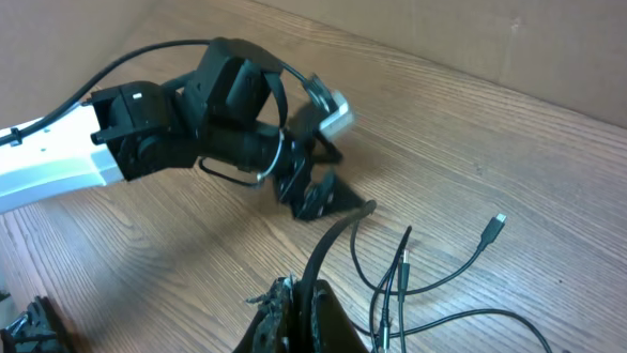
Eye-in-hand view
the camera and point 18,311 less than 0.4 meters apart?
No.
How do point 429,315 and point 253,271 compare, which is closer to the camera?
Point 429,315.
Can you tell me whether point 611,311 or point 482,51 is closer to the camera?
The nearer one is point 611,311.
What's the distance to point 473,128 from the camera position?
Around 0.516 meters.
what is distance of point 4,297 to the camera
I'd estimate 0.692 meters.
